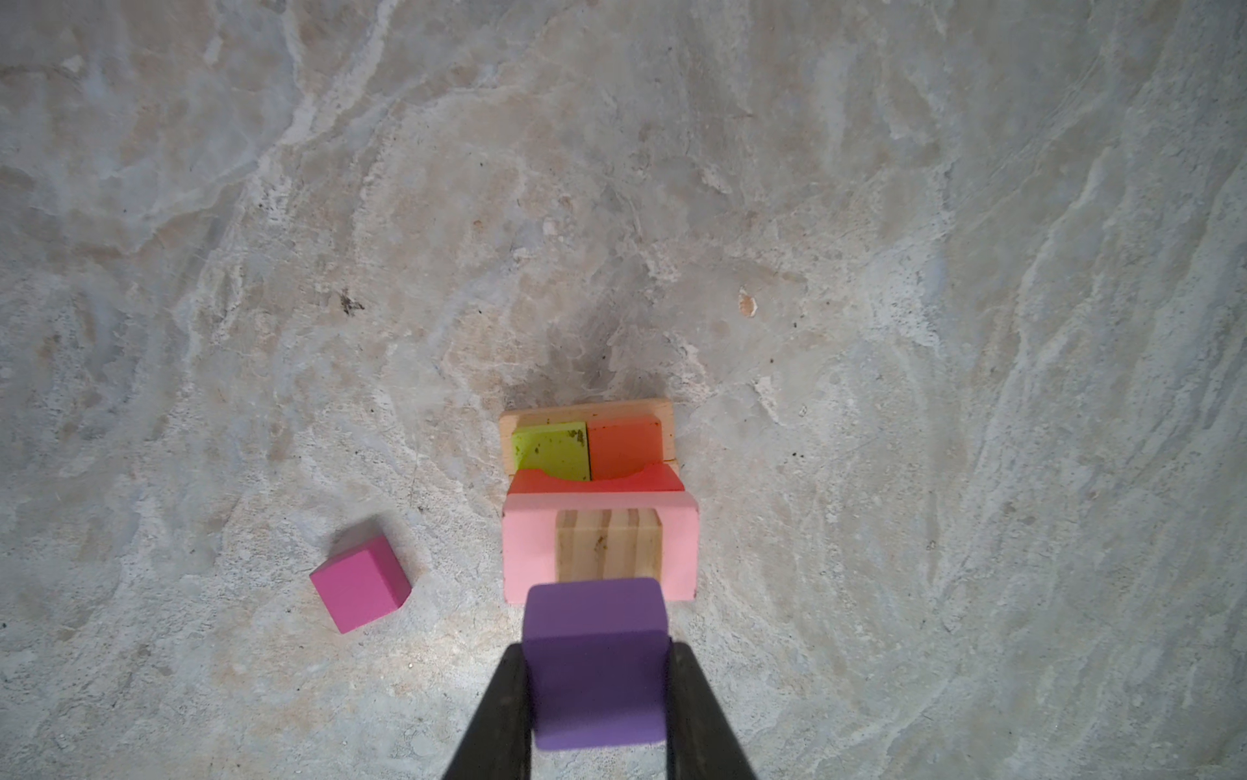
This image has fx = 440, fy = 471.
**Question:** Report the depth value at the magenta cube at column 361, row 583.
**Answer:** About 0.194 metres.

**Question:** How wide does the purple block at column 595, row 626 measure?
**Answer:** 0.027 metres or so.

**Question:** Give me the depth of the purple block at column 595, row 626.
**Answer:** Roughly 0.088 metres.

